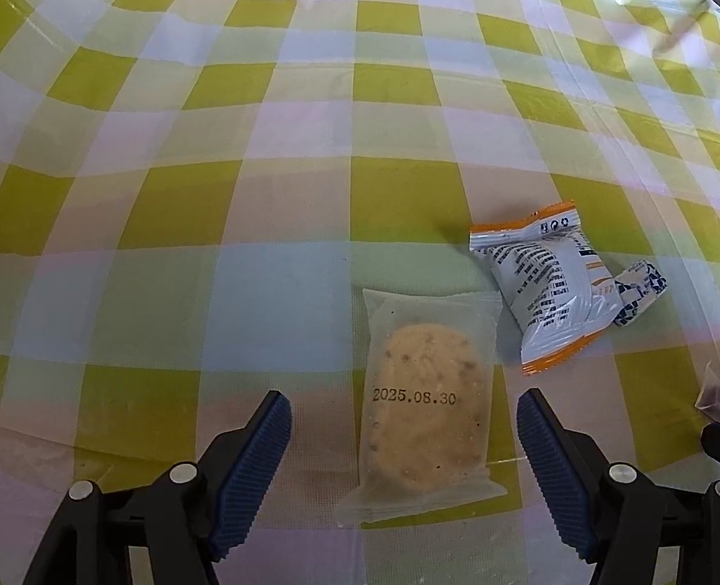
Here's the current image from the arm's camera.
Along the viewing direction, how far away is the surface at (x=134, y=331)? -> 0.138 metres from the camera.
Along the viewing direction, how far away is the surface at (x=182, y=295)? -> 0.147 metres from the camera.
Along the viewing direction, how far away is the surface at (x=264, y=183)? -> 0.179 metres from the camera.
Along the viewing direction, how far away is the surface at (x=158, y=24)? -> 0.224 metres from the camera.
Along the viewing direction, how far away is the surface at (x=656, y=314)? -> 0.152 metres from the camera.
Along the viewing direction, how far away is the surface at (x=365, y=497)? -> 0.104 metres from the camera.
